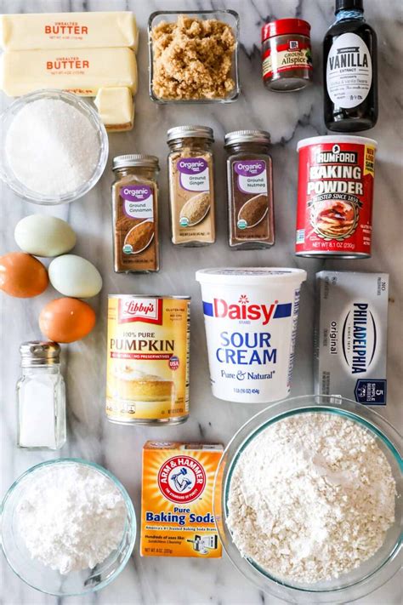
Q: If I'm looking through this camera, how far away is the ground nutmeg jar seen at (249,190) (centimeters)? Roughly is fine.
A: approx. 76 centimeters
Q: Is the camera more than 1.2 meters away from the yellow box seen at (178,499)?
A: no
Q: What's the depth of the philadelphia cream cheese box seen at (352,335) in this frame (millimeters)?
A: approx. 768 millimeters
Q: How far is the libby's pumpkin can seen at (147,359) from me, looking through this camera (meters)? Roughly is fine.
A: approx. 0.74 meters
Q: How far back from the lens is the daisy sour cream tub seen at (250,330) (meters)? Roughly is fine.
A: approx. 0.72 meters
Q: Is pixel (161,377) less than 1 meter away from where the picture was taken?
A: yes
